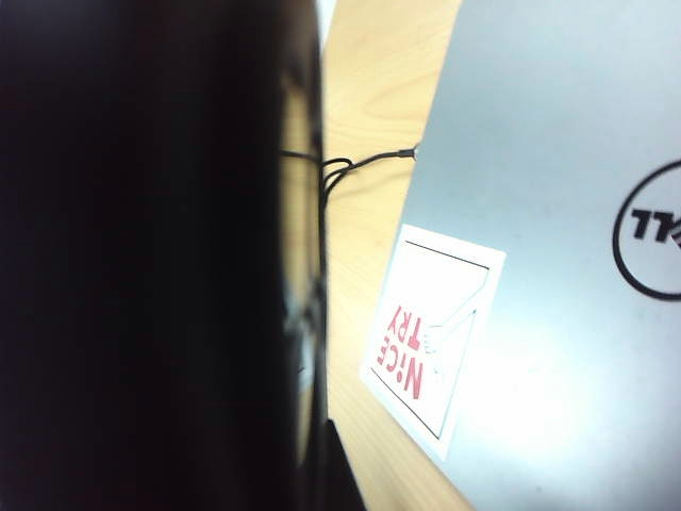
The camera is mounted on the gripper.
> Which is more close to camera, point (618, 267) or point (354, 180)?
point (618, 267)
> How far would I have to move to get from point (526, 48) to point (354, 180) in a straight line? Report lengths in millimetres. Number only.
226
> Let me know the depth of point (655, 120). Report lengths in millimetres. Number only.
142
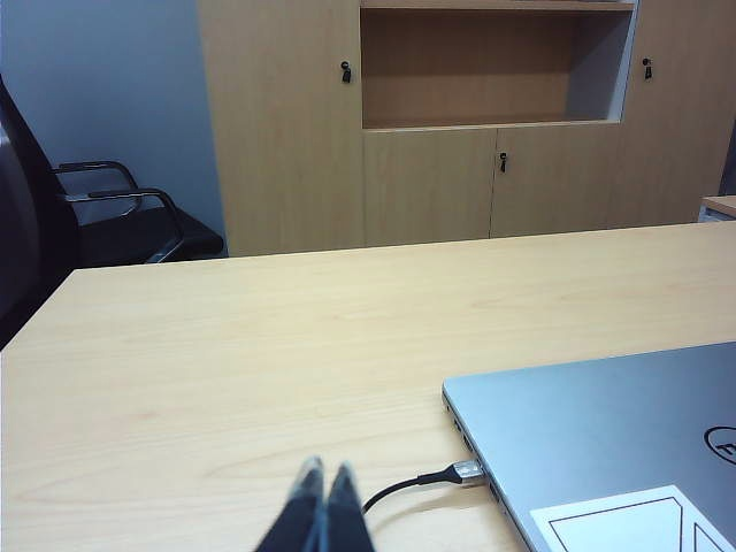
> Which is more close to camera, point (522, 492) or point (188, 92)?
point (522, 492)
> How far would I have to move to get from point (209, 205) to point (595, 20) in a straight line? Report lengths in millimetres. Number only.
1809
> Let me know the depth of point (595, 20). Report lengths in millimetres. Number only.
2150
